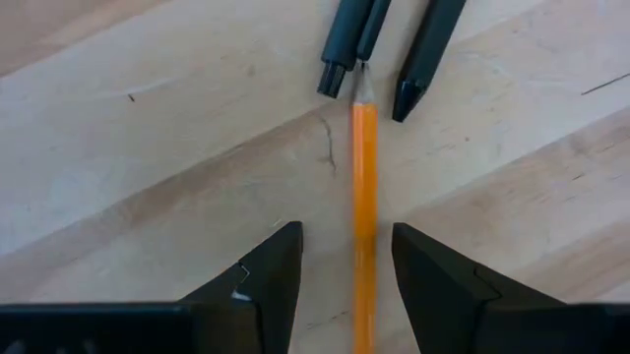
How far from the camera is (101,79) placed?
87mm

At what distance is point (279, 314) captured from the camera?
0.236 ft

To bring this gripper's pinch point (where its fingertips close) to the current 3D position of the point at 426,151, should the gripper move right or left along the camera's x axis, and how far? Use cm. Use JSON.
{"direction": "right", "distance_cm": 2.5}

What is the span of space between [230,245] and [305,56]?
0.063 meters

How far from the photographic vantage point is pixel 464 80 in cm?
9.9

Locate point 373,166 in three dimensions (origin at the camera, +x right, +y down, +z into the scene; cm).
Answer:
(1.8, -0.4, 10.1)

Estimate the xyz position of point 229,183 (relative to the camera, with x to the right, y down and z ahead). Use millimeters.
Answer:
(-27, 1, 99)

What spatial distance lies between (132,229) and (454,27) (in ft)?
0.373

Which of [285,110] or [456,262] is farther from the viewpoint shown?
[285,110]

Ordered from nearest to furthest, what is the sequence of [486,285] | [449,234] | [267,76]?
[486,285], [267,76], [449,234]

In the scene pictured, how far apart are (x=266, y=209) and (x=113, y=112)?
0.052m

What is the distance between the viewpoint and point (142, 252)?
0.101 m

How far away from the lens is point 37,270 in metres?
0.099

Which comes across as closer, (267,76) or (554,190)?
(267,76)

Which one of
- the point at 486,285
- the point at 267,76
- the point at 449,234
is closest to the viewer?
the point at 486,285

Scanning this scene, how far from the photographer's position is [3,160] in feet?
0.293

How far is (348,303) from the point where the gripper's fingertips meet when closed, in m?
0.026

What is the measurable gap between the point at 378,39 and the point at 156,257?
3.80 inches

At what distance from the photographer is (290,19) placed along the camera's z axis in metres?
0.089

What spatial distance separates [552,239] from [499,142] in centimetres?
4.6

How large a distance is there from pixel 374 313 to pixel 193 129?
88 millimetres

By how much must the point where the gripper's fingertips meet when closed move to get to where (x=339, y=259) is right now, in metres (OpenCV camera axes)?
(-0.003, 0.008, 0.000)

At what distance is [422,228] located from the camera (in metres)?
0.111

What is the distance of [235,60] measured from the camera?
0.090m

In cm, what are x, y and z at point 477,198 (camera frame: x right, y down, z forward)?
(5.6, 0.6, 11.0)

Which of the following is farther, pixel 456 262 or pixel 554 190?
pixel 554 190

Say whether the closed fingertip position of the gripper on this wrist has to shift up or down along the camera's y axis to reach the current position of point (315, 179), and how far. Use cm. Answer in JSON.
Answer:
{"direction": "up", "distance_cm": 1.9}
